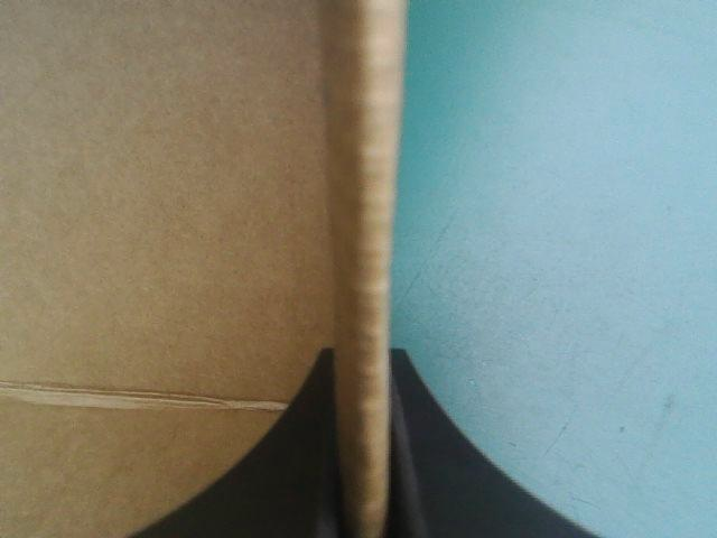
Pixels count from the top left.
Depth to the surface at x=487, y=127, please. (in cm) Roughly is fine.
Looks like 47 centimetres.
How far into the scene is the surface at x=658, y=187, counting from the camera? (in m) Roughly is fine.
0.44 metres from the camera.
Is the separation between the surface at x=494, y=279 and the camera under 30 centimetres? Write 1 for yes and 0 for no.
0
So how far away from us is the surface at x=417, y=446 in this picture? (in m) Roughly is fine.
The camera is 0.08 metres from the surface at x=417, y=446.
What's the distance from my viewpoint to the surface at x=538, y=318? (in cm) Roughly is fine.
Its depth is about 42 centimetres.
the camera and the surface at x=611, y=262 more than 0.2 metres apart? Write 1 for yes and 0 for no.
1
